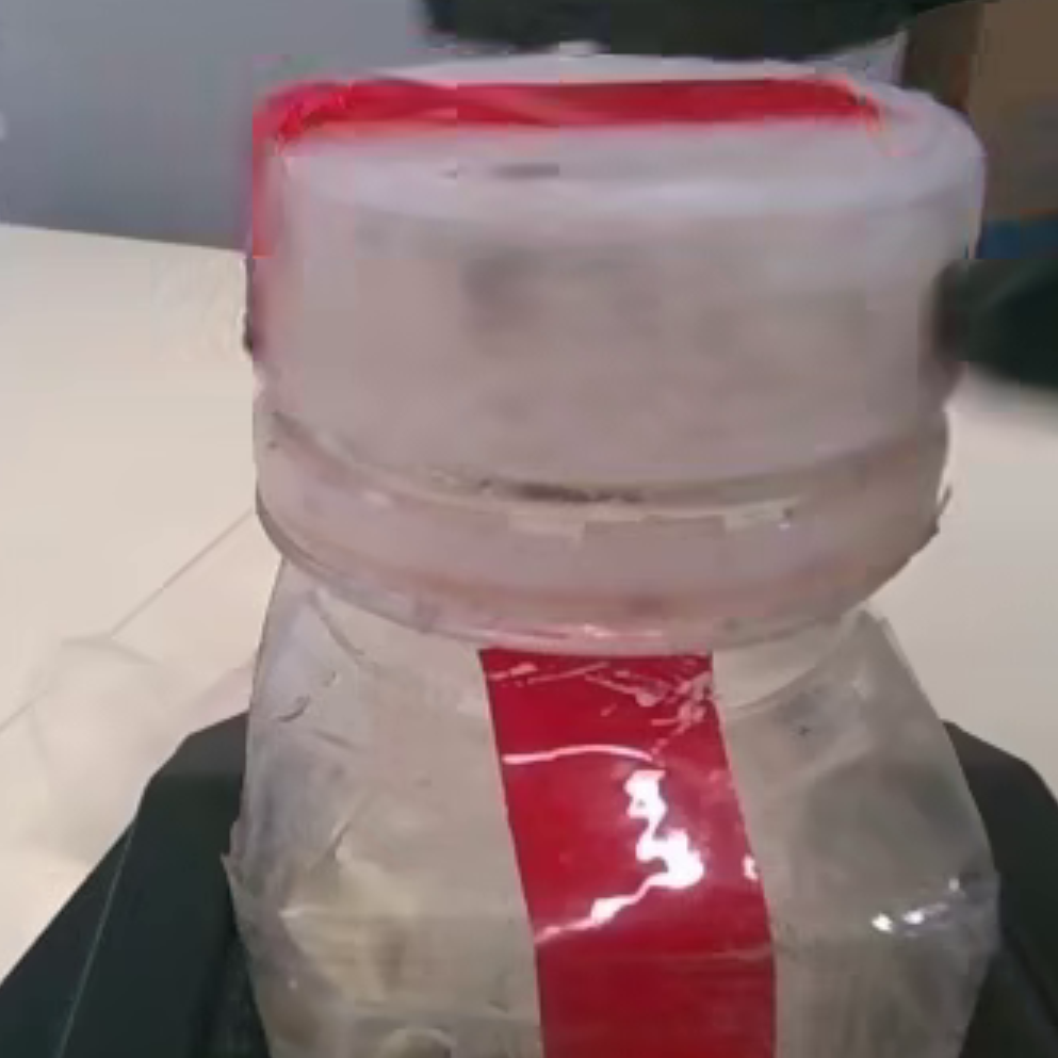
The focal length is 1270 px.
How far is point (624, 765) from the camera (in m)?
0.062
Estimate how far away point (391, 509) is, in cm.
6.1
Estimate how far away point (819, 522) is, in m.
0.061
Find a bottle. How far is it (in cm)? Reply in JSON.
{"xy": [618, 886], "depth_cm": 5.9}
